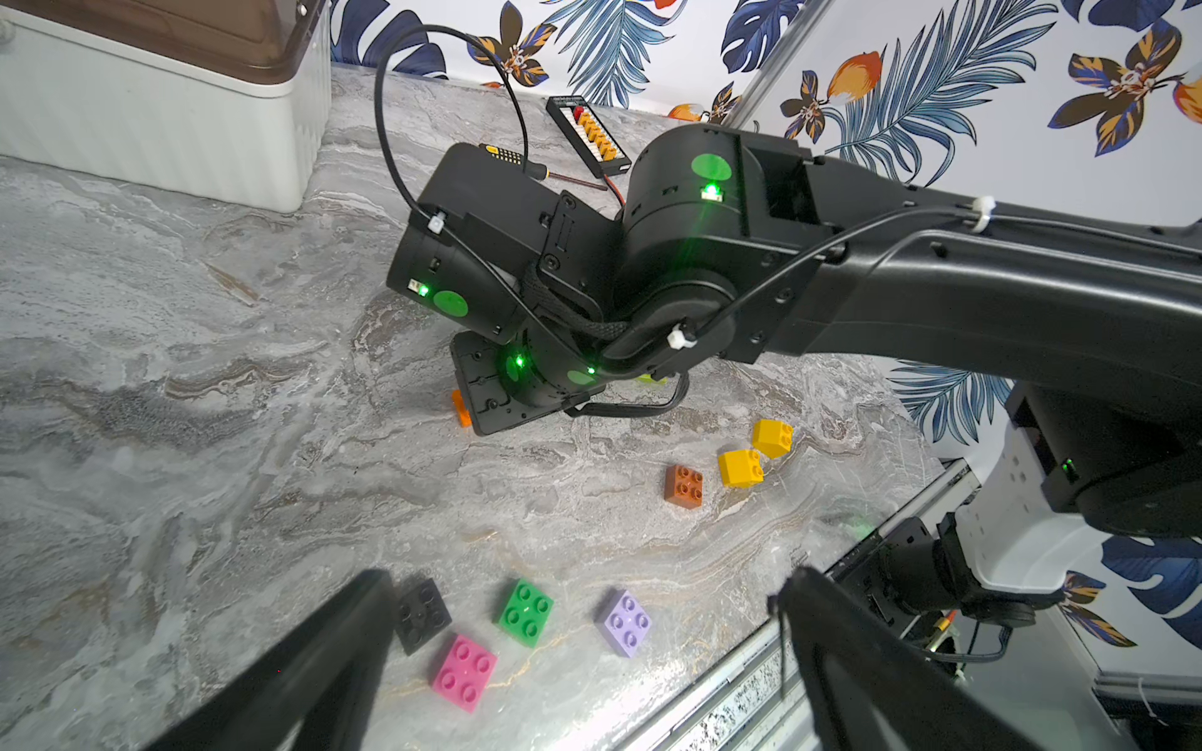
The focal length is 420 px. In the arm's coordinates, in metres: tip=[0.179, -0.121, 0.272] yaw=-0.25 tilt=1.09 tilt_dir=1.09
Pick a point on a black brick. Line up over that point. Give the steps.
Black brick: pixel (422, 615)
Spot straight below the gripper: (444, 626)
Error right in the image ≈ -0.015 m
Error up in the image ≈ 0.006 m
Image right, in the arm's axes = (cos(yaw), sin(yaw)) = (cos(-0.25), sin(-0.25)) = (0.969, -0.247)
Image up, in the arm's axes = (-sin(yaw), cos(yaw)) = (0.247, 0.969)
Move = error right × image right + error up × image up = -0.015 × (0.969, -0.247) + 0.006 × (0.247, 0.969) = (-0.013, 0.010) m
New position = tip + move = (0.179, -0.121) + (-0.013, 0.010) = (0.166, -0.111) m
Length of the move = √((-0.013)² + 0.010²) = 0.016 m
Lined up before the move (within 0.02 m)? 0.016 < 0.02, so yes
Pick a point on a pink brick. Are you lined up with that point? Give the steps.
Pink brick: pixel (463, 672)
Spot straight below the gripper: (444, 626)
Error right in the image ≈ 0.018 m
Error up in the image ≈ -0.024 m
Image right, in the arm's axes = (cos(yaw), sin(yaw)) = (cos(-0.25), sin(-0.25)) = (0.969, -0.247)
Image up, in the arm's axes = (-sin(yaw), cos(yaw)) = (0.247, 0.969)
Move = error right × image right + error up × image up = 0.018 × (0.969, -0.247) + (-0.024) × (0.247, 0.969) = (0.012, -0.028) m
New position = tip + move = (0.179, -0.121) + (0.012, -0.028) = (0.191, -0.149) m
Length of the move = √(0.012² + (-0.028)²) = 0.030 m
Lined up (within 0.02 m)? 0.030 ≥ 0.02, so no
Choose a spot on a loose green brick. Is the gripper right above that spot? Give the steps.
Loose green brick: pixel (526, 611)
Spot straight below the gripper: (444, 626)
Error right in the image ≈ 0.057 m
Error up in the image ≈ 0.010 m
Image right, in the arm's axes = (cos(yaw), sin(yaw)) = (cos(-0.25), sin(-0.25)) = (0.969, -0.247)
Image up, in the arm's axes = (-sin(yaw), cos(yaw)) = (0.247, 0.969)
Move = error right × image right + error up × image up = 0.057 × (0.969, -0.247) + 0.010 × (0.247, 0.969) = (0.058, -0.004) m
New position = tip + move = (0.179, -0.121) + (0.058, -0.004) = (0.237, -0.125) m
Length of the move = √(0.058² + (-0.004)²) = 0.058 m
Lined up (within 0.02 m)? 0.058 ≥ 0.02, so no
